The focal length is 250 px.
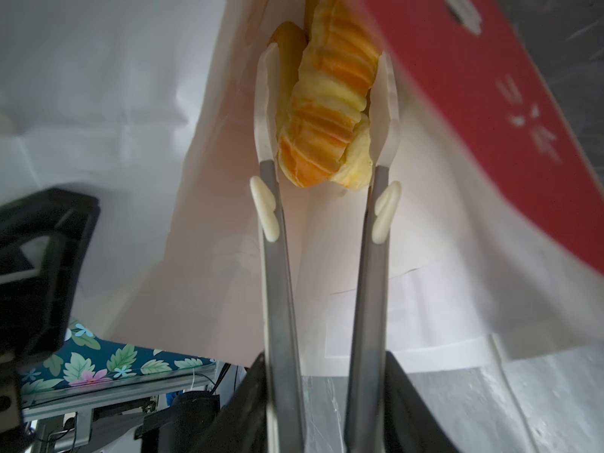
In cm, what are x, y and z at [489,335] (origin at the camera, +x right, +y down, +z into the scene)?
(11.0, 6.0, 14.1)

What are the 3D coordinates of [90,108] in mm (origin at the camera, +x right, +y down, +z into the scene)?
(-55, -29, 70)

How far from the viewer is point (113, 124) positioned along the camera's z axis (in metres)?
0.07

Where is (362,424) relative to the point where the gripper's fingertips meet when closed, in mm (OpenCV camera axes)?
(10, 5, -23)

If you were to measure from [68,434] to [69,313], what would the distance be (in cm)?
93.1

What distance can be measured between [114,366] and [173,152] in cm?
74.7

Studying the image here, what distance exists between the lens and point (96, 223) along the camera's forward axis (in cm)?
9.2

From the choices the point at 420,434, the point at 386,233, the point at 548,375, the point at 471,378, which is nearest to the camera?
the point at 420,434

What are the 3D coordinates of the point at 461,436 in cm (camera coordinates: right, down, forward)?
(9.8, 12.1, 15.1)

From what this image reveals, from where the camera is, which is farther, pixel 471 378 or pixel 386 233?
pixel 471 378

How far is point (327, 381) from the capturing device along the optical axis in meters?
0.28

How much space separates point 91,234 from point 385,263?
103 millimetres

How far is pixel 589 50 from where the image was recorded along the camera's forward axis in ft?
0.36

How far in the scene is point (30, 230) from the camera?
3.27 inches

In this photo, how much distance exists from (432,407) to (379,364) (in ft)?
0.44

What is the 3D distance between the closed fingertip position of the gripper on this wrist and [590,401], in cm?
12.3

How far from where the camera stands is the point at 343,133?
13.0 centimetres

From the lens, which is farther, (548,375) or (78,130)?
(548,375)

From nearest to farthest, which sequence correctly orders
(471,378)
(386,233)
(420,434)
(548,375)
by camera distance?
(420,434)
(386,233)
(548,375)
(471,378)

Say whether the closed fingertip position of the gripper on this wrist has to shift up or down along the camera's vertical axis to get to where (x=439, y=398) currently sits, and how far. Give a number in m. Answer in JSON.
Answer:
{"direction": "down", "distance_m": 0.060}

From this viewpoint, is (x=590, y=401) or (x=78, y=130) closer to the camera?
(x=78, y=130)

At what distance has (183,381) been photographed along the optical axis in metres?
0.69

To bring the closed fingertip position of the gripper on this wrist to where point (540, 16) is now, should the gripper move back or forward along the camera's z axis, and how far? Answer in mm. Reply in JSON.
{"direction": "forward", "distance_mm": 33}

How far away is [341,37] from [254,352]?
7.33 inches

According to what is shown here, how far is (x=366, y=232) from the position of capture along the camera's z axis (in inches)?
3.77

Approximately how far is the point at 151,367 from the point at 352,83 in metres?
0.78

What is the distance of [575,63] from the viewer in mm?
114
